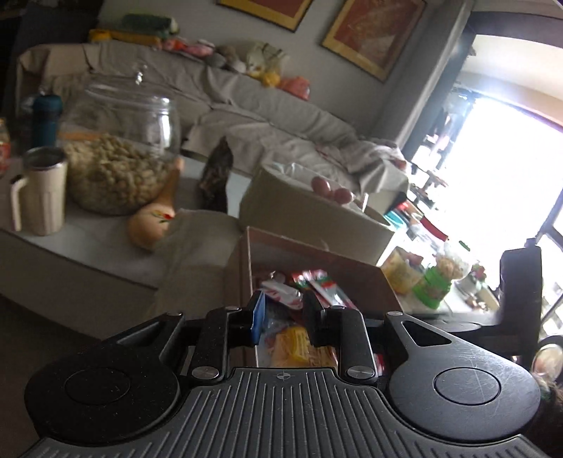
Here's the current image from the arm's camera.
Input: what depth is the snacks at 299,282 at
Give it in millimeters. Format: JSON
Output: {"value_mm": 287}
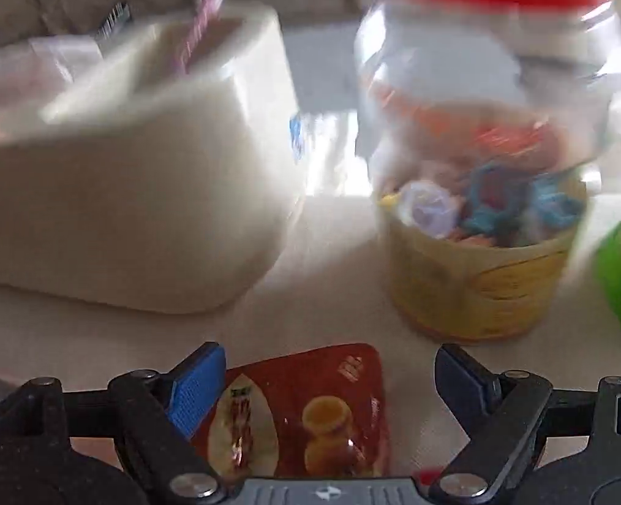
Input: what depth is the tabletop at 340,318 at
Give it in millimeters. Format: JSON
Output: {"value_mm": 194}
